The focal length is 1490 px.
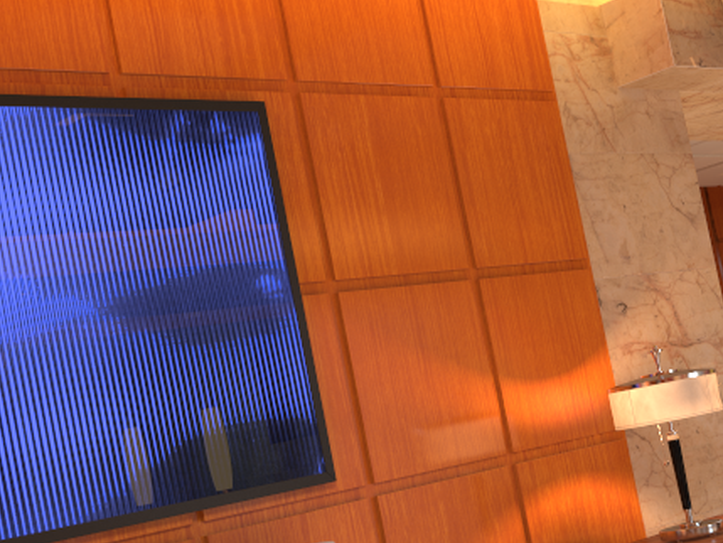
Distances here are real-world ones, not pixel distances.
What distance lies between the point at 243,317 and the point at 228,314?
0.07m

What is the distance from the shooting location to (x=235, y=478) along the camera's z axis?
5.25 m

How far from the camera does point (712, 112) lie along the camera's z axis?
8497 millimetres

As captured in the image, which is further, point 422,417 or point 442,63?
point 442,63

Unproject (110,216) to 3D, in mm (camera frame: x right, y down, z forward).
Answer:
(-845, -184, 5155)

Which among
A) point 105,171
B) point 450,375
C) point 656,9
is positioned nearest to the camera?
point 105,171

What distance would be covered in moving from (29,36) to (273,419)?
1.56m

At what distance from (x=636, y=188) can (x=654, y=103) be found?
1.73 ft

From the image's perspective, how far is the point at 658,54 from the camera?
7174 mm

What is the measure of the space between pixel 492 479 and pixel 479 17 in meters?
2.08

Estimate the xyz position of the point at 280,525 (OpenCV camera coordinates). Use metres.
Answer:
(-0.29, 0.92, 5.40)

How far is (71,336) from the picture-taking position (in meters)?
4.96

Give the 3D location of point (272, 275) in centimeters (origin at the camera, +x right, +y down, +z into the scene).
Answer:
(-33, 2, 556)

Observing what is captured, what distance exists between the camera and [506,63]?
6.77 m

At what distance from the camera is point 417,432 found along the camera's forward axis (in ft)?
19.5

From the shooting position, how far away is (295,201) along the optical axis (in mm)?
5778

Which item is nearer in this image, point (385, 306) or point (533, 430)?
point (385, 306)

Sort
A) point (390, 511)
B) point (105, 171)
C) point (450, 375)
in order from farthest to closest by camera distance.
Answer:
point (450, 375) → point (390, 511) → point (105, 171)

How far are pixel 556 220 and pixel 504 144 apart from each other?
0.44 meters

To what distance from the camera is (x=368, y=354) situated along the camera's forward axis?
5850mm

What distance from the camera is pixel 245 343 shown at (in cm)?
541

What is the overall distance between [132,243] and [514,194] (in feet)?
6.76

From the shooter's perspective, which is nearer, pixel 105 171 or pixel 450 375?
pixel 105 171
